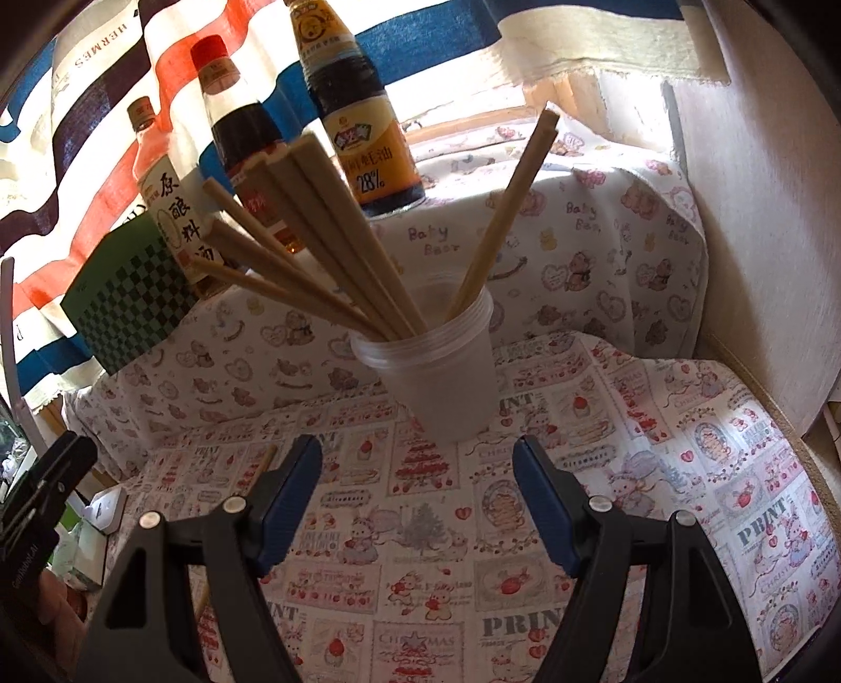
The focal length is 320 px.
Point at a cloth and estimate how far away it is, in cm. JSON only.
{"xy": [416, 544], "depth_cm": 18.0}
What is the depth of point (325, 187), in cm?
7.9
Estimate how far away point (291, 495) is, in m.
0.084
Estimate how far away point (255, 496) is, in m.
0.075
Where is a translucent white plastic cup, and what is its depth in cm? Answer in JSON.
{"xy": [439, 373], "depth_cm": 18.9}
